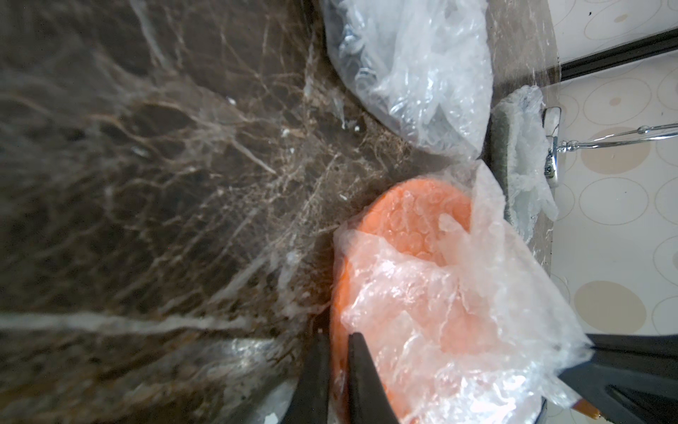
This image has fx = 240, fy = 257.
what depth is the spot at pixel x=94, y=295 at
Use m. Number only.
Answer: 0.057
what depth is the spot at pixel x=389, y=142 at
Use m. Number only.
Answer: 0.132
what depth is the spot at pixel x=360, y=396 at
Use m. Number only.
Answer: 0.064
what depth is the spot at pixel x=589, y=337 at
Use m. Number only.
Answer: 0.109
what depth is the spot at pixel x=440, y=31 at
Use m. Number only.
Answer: 0.111
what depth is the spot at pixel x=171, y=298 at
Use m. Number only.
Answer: 0.068
